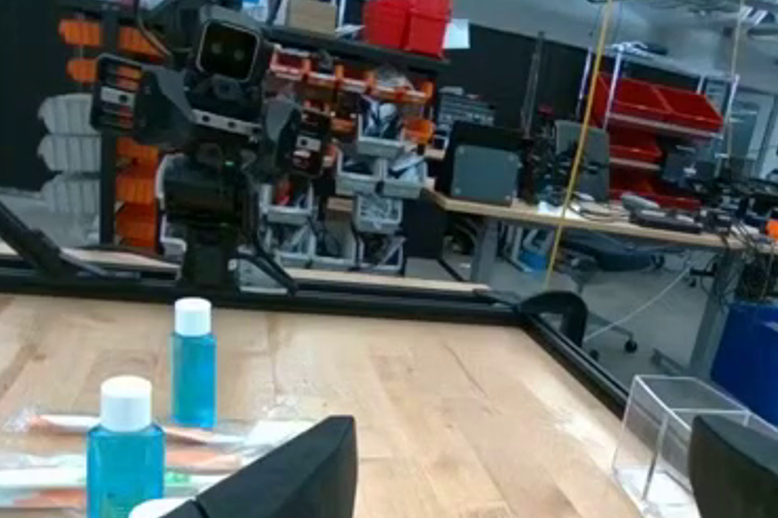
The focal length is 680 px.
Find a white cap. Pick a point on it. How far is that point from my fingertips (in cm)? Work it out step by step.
Where the fingertips would meet: pixel (522, 442), depth ≈ 10.9 cm
White cap: pixel (127, 392), depth ≈ 32.2 cm
Ahead = object depth − fingertip depth = 32.2 − 10.9 = 21.3 cm
Right of the fingertips ≈ -16.7 cm
Down from the fingertips ≈ 1.3 cm
Straight-line distance = √(ahead² + right² + down²) = √(21.3² + (-16.7)² + 1.3²) = 27.1 cm
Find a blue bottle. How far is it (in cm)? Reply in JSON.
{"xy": [127, 462], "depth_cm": 33.0}
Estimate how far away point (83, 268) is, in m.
0.675
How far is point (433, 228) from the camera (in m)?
4.883
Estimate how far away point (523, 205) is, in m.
2.573
